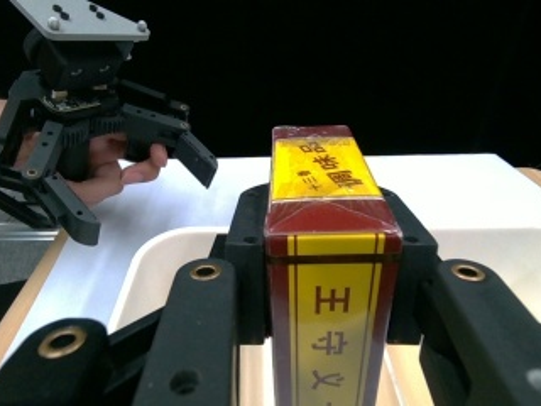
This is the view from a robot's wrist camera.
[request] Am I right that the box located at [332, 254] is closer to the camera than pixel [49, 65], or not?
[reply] Yes.
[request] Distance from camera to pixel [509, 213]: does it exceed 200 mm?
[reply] Yes.
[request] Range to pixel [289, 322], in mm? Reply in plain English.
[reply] Relative to the camera, pixel [289, 322] sits at a depth of 80 mm.
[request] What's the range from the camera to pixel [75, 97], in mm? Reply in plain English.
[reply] The camera sees pixel [75, 97] at a depth of 244 mm.
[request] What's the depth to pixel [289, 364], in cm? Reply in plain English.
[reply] The range from the camera to pixel [289, 364] is 8.7 cm.
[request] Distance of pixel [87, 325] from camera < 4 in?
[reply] Yes.
